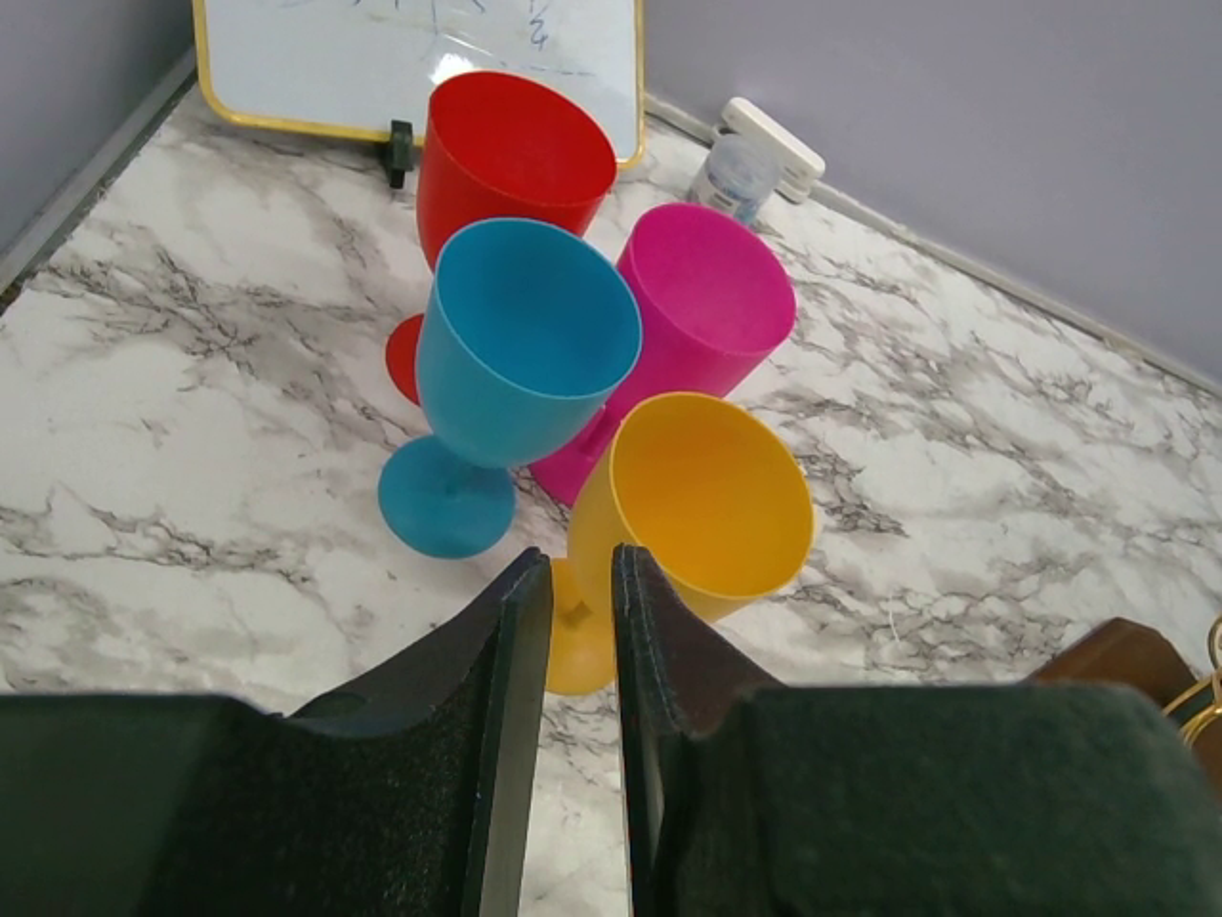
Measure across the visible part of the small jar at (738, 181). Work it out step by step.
Real size: about 5.5 cm
Opposite edges: (705, 162), (767, 197)
Apparent size = sqrt((767 - 705)^2 + (197 - 162)^2) = 71 px
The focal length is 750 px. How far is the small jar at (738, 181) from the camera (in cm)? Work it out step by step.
Depth = focal length * real size / apparent size = 750 * 5.5 / 71 = 58.1 cm
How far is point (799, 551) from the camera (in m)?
0.276
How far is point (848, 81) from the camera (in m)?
0.638
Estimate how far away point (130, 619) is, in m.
0.325
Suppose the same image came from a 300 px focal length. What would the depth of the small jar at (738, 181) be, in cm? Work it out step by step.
Depth = focal length * real size / apparent size = 300 * 5.5 / 71 = 23.2 cm
